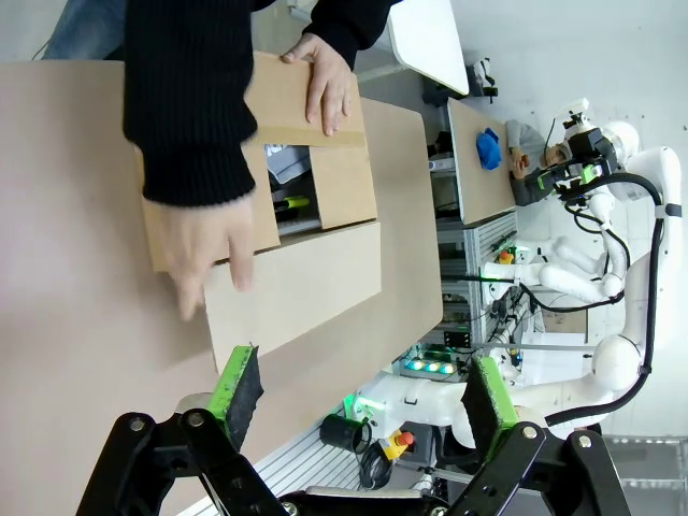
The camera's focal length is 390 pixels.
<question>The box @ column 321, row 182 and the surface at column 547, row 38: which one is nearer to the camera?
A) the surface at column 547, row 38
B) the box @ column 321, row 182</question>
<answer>B)</answer>
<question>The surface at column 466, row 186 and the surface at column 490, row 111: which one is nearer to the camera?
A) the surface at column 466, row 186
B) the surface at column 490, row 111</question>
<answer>A)</answer>
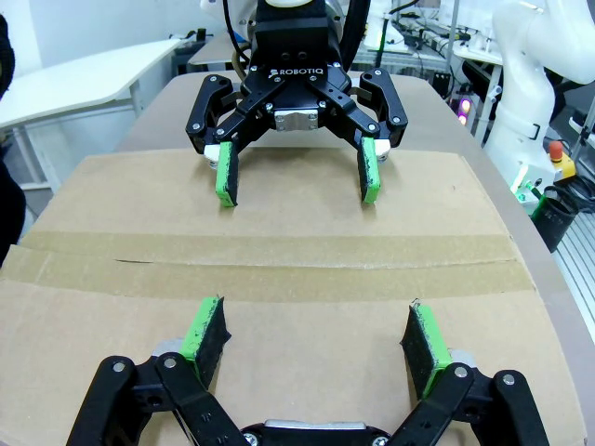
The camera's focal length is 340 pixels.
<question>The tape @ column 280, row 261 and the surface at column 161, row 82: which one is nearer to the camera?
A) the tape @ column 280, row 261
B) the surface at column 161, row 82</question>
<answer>A)</answer>
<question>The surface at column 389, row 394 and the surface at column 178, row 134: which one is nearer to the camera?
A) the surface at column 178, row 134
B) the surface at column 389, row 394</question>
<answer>B)</answer>
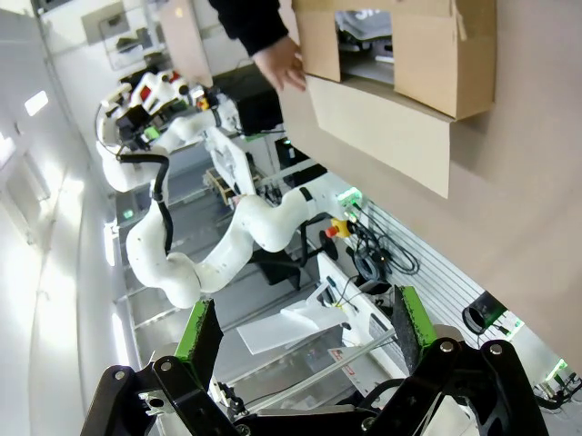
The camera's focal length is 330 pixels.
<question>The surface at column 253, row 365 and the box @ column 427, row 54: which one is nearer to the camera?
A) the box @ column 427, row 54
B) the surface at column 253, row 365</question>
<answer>A)</answer>
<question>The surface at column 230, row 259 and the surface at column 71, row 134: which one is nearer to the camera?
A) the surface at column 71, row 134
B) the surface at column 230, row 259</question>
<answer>B)</answer>
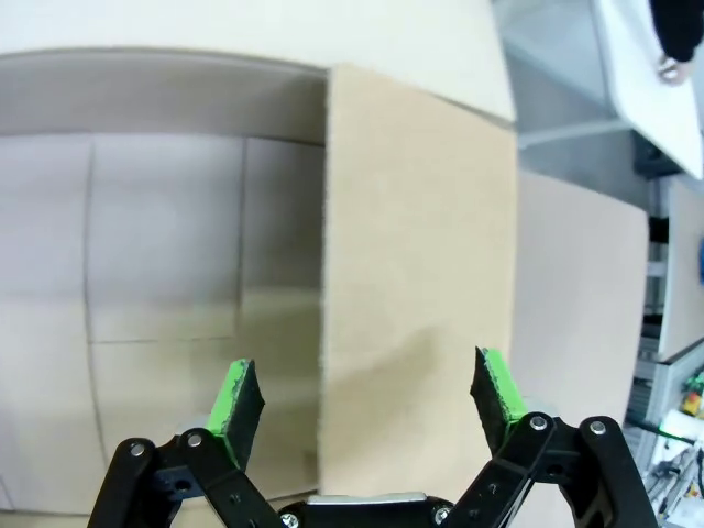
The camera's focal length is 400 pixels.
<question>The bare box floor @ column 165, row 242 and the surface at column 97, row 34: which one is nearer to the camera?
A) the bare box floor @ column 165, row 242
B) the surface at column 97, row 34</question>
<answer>B)</answer>
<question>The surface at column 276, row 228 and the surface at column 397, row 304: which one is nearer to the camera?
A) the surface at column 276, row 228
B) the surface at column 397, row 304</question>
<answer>B)</answer>
